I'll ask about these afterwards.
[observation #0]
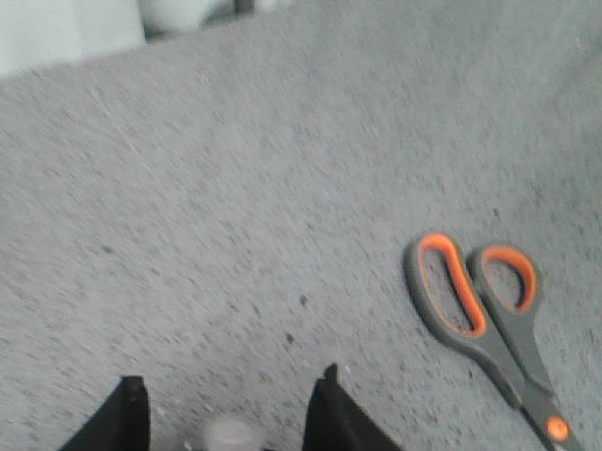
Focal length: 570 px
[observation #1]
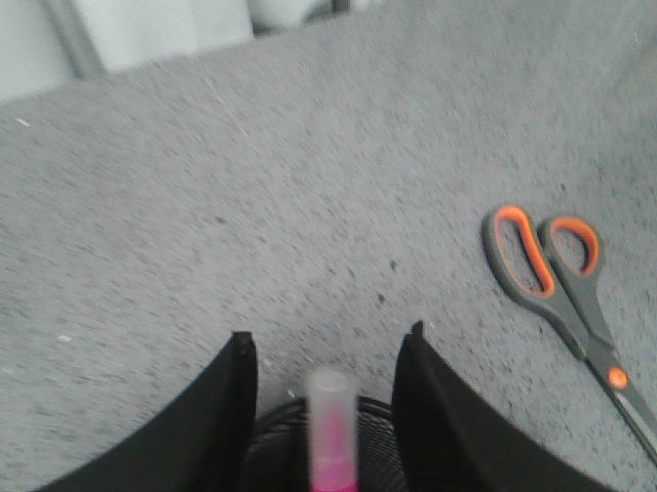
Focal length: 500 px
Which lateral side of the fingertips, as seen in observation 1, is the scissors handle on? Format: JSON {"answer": "right"}
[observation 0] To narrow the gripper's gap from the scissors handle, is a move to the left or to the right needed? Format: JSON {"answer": "right"}
